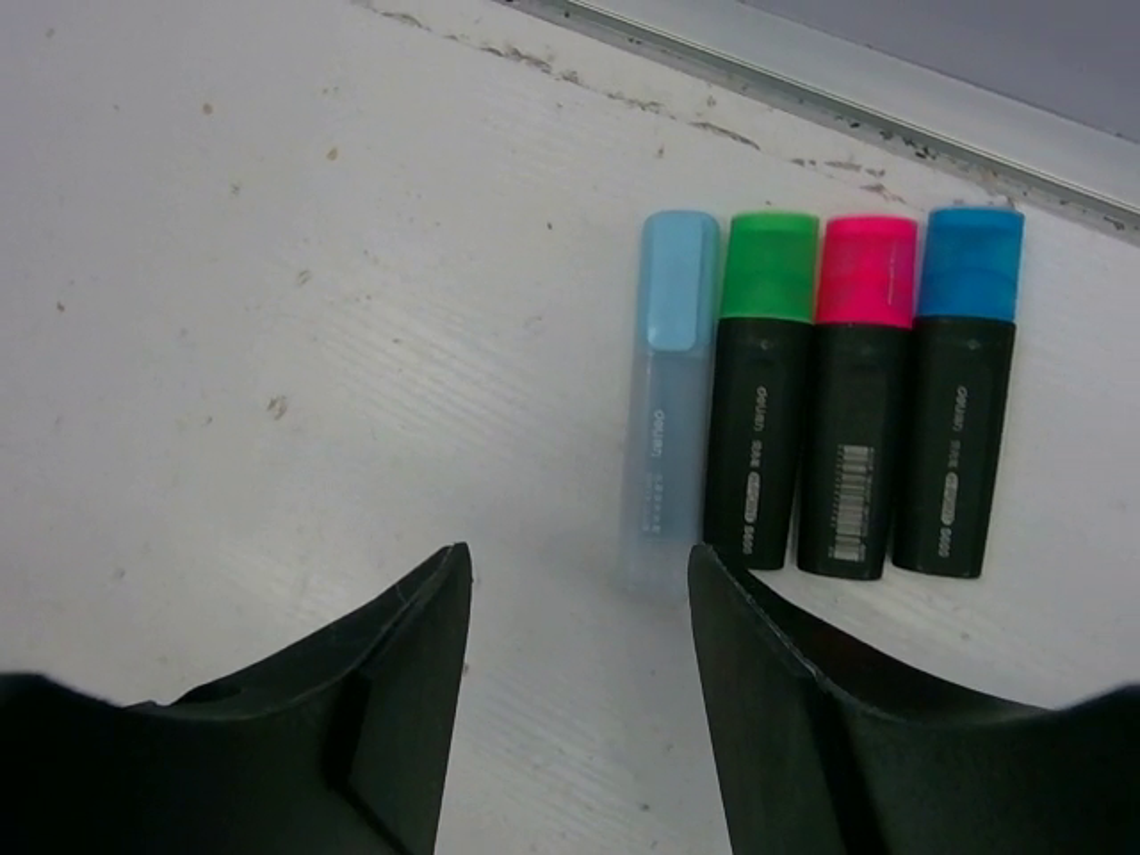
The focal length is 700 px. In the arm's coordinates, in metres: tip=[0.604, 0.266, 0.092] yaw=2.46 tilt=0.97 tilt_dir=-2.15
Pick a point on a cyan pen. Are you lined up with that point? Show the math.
Cyan pen: at (667, 435)
Going straight down, the gripper lands at: (612, 514)
Offset right in the image ≈ 0.018 m
Offset up in the image ≈ 0.024 m
Image right, in the arm's axes = (cos(yaw), sin(yaw)) = (cos(2.46), sin(2.46)) = (-0.777, 0.630)
Image up, in the arm's axes = (-sin(yaw), cos(yaw)) = (-0.630, -0.777)
Move = offset right × image right + offset up × image up = 0.018 × (-0.777, 0.630) + 0.024 × (-0.630, -0.777) = (-0.029, -0.007) m
Goal = tip + move = (0.604, 0.266) + (-0.029, -0.007) = (0.575, 0.259) m
Length of the move = √((-0.029)² + (-0.007)²) = 0.030 m
Lined up (within 0.02 m)? 0.030 ≥ 0.02, so no
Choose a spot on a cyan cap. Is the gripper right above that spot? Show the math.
Cyan cap: at (971, 266)
Going straight down, the gripper lands at: (612, 514)
Offset right in the image ≈ 0.103 m
Offset up in the image ≈ 0.070 m
Image right, in the arm's axes = (cos(yaw), sin(yaw)) = (cos(2.46), sin(2.46)) = (-0.777, 0.630)
Image up, in the arm's axes = (-sin(yaw), cos(yaw)) = (-0.630, -0.777)
Move = offset right × image right + offset up × image up = 0.103 × (-0.777, 0.630) + 0.070 × (-0.630, -0.777) = (-0.124, 0.010) m
Goal = tip + move = (0.604, 0.266) + (-0.124, 0.010) = (0.480, 0.276) m
Length of the move = √((-0.124)² + 0.010²) = 0.124 m
Lined up (within 0.02 m)? 0.124 ≥ 0.02, so no
